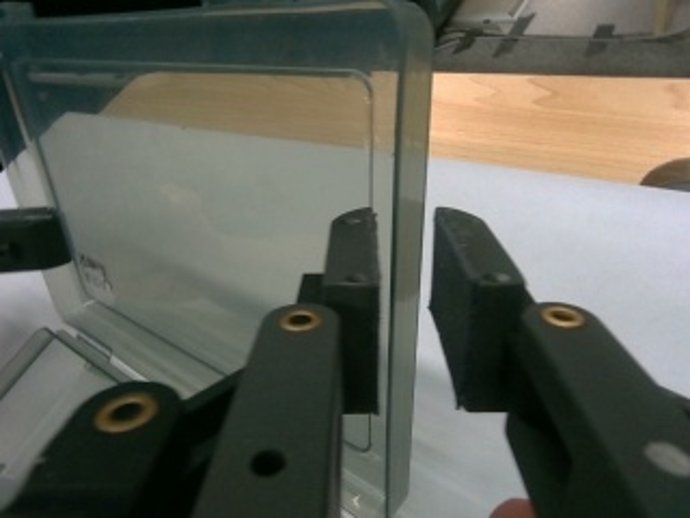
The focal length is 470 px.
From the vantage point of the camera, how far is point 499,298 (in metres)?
0.073

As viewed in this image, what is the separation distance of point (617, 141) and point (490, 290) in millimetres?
228

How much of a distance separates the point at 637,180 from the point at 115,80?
0.242 meters

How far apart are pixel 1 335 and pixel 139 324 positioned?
15.5 centimetres

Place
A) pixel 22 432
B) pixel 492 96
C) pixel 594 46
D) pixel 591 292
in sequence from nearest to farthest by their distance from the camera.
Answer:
1. pixel 591 292
2. pixel 22 432
3. pixel 492 96
4. pixel 594 46

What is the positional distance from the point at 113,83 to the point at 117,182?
40mm

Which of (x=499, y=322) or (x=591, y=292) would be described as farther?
(x=591, y=292)

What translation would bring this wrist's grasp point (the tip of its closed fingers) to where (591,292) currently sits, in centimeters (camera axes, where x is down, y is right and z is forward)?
(0.7, 8.6, 7.4)

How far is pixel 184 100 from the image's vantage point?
0.520ft

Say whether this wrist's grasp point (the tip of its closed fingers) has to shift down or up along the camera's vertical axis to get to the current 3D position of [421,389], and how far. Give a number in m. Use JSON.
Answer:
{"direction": "down", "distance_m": 0.047}

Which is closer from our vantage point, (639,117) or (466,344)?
(466,344)

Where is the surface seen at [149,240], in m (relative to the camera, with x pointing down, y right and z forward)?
(-0.008, -0.082, 0.201)

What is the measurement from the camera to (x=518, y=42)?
1.428 m

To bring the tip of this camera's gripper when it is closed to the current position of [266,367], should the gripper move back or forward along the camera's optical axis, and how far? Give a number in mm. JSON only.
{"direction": "back", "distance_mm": 52}

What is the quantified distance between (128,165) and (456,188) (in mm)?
154

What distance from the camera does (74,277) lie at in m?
0.246

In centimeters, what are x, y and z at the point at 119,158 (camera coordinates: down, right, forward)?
(-4.0, -9.0, 19.2)

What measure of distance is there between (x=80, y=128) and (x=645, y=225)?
24.2 cm

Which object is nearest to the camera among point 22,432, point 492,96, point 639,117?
point 22,432

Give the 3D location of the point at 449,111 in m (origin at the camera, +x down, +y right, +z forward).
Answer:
(-0.100, 0.071, 0.314)

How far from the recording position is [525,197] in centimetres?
22.4

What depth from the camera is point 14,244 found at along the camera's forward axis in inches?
8.70

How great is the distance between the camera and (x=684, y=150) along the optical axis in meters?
0.230

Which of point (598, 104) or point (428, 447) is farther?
point (598, 104)

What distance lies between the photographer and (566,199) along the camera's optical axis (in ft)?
0.704

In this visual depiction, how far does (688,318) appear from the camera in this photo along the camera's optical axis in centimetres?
16.6

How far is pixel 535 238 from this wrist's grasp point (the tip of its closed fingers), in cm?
12.2
